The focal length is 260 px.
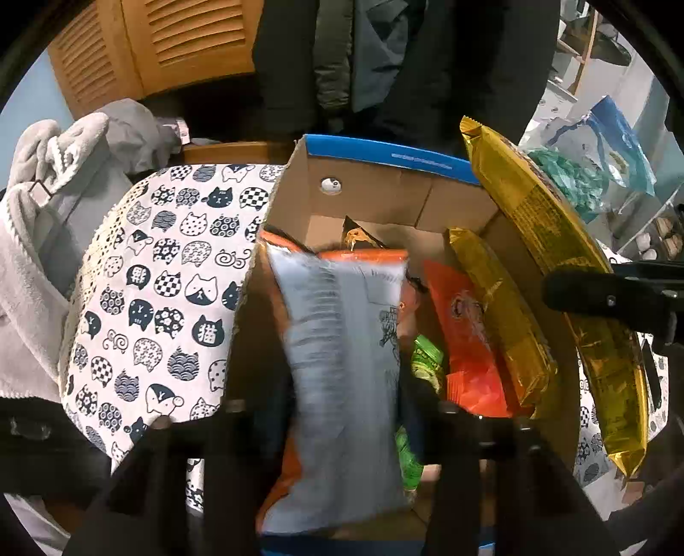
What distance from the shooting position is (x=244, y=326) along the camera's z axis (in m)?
0.13

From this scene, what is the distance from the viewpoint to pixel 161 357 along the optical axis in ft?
0.75

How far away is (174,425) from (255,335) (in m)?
0.08

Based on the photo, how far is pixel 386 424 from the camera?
74mm

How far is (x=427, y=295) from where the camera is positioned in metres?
0.26

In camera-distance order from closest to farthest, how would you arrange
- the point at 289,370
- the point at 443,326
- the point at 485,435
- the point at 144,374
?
the point at 485,435
the point at 289,370
the point at 443,326
the point at 144,374

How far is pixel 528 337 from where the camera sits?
15.7cm

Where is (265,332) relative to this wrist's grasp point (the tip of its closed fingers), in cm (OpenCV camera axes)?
(-4.5, -0.8, 2.1)

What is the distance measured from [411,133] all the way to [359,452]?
55.3 centimetres

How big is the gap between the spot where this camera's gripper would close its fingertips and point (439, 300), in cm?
11.9

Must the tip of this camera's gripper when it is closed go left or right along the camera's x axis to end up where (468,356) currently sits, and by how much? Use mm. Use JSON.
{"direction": "right", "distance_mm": 94}

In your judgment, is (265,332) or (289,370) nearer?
(289,370)

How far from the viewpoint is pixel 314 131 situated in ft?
1.51

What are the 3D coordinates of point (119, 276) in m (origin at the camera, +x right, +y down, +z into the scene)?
(-0.283, -0.015, 0.247)

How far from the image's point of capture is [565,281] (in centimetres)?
8.5

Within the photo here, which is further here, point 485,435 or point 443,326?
point 443,326

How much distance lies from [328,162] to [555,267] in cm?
21.4

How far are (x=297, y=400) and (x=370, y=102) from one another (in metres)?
0.52

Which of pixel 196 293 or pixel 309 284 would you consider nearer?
pixel 309 284

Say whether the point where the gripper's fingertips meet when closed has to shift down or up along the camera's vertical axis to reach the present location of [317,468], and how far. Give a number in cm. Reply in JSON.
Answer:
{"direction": "down", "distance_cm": 2.0}

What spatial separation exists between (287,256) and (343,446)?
0.239 feet

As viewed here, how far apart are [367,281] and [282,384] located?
0.159 ft

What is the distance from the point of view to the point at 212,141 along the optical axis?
636 mm

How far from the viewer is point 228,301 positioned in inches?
10.38

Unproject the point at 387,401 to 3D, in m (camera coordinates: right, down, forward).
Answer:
(0.016, 0.038, 0.081)

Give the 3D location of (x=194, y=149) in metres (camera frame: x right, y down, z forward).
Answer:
(-0.423, -0.402, 0.599)

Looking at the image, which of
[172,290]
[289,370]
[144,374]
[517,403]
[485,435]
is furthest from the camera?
[172,290]
